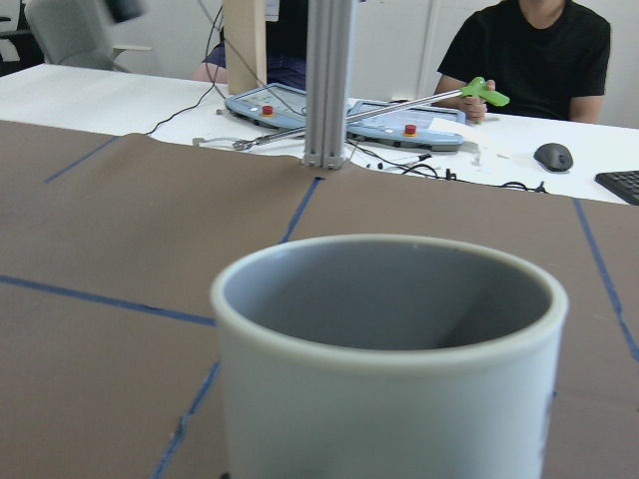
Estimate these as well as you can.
Ranking point 22,288 and point 589,442 by depth, the farther comes out as point 22,288.
Going straight from point 596,67 to point 555,25 covers 0.2 meters.
The camera sees point 400,111 at a depth of 1.2 meters.
The estimated distance from point 128,286 to point 22,288 is 0.1 meters.
The camera sees point 596,67 at a depth of 1.4 meters.
The distance between the lens and point 128,286 is 0.5 meters.
